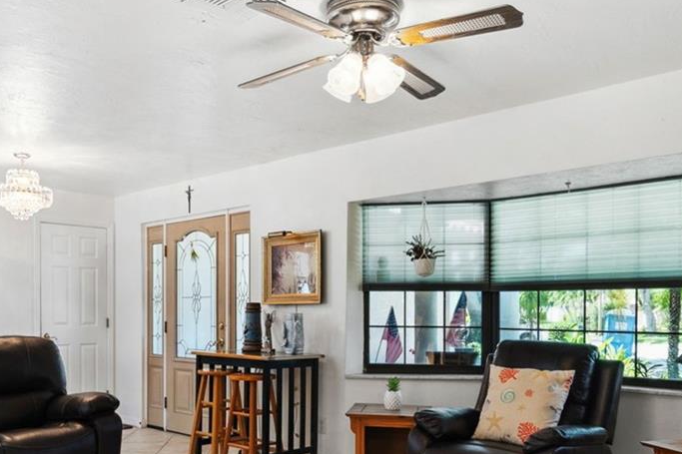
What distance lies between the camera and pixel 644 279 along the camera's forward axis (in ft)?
14.6

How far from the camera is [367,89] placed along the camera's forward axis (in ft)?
8.83

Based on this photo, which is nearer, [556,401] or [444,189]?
[556,401]

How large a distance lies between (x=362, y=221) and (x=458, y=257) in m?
0.77

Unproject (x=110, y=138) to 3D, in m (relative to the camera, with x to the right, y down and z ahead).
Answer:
(-1.66, -0.62, 4.96)

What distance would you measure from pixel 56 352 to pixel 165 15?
9.19 ft

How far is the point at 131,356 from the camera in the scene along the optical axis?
7050 millimetres

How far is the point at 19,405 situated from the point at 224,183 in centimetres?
268

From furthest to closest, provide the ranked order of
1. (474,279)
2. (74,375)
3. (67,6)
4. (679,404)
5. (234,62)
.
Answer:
1. (74,375)
2. (474,279)
3. (679,404)
4. (234,62)
5. (67,6)

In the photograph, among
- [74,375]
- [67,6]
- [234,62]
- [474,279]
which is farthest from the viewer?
[74,375]

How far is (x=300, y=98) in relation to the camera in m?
4.15

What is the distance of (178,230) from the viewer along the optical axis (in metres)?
6.71

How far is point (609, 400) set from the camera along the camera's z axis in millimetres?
3990

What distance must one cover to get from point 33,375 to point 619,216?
12.9 feet

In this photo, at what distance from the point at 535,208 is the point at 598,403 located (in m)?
1.48

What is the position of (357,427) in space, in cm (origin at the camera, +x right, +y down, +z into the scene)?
(10, 134, 454)

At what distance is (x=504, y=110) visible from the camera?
14.7 ft

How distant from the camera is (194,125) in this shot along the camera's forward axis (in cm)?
466

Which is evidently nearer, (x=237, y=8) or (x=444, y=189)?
(x=237, y=8)

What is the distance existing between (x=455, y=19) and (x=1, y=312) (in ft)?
18.5

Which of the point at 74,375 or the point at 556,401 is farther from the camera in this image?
the point at 74,375

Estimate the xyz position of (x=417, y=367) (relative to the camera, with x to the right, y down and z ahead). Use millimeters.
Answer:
(556, 1062, 5179)

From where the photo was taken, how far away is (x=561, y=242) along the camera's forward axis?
482 cm
